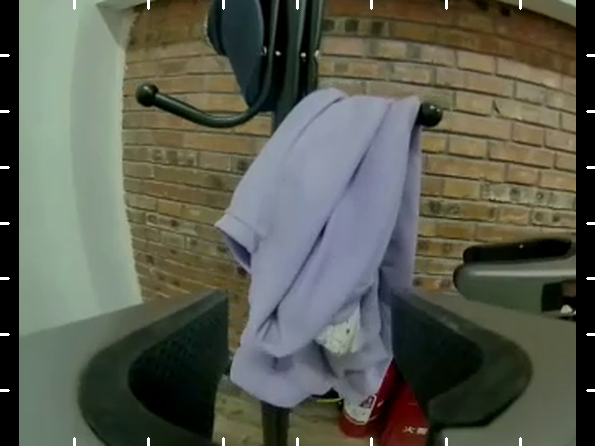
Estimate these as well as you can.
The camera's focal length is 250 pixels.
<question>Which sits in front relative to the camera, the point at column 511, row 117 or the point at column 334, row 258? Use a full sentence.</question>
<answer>Of the point at column 334, row 258 and the point at column 511, row 117, the one nearer the lens is the point at column 334, row 258.</answer>
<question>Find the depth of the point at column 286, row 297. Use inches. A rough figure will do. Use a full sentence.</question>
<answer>Measured from the camera, the point at column 286, row 297 is 6 inches away.</answer>
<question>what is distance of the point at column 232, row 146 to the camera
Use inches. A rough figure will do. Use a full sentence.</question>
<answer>The z-distance from the camera to the point at column 232, row 146 is 27 inches.</answer>
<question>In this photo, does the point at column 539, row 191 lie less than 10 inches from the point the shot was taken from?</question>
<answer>no</answer>
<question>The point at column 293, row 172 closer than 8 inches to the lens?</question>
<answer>yes</answer>
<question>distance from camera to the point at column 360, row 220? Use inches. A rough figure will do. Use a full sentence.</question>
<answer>Looking through the camera, the point at column 360, row 220 is about 6 inches away.</answer>
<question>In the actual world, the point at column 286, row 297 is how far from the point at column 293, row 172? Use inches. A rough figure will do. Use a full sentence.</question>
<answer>The 3D distance between the point at column 286, row 297 and the point at column 293, row 172 comes to 3 inches.</answer>
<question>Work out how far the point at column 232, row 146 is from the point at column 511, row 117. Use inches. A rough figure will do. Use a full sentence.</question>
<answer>The estimated distance from the point at column 511, row 117 to the point at column 232, row 146 is 31 inches.</answer>
